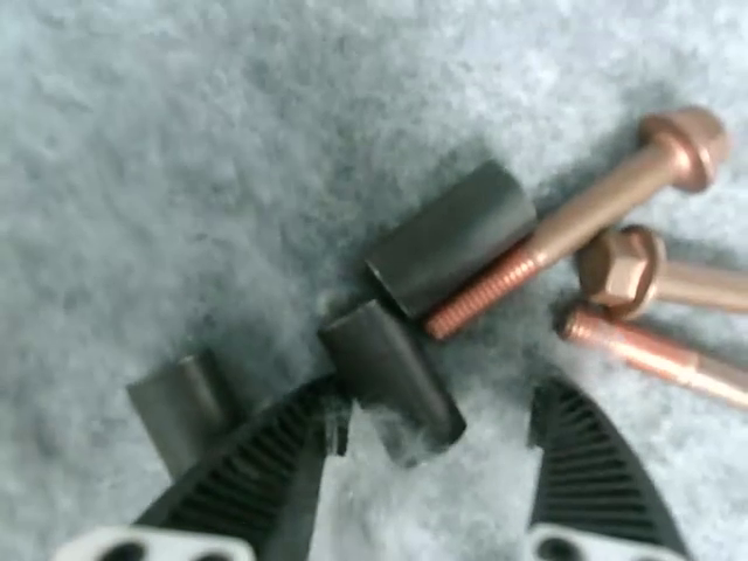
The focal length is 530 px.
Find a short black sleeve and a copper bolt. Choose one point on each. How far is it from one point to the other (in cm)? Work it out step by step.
Short black sleeve: pixel (393, 376), depth ≈ 11.8 cm
Copper bolt: pixel (609, 195), depth ≈ 12.0 cm
Offset in the image plane ≈ 6.4 cm
Depth offset = 12.0 - 11.8 = 0.2 cm
Straight-line distance = √(offset in the image plane² + depth offset²) = √(6.4² + 0.2²) = 6.4 cm
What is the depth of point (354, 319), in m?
0.116
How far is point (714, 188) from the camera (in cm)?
13.0
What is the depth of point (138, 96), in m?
0.113
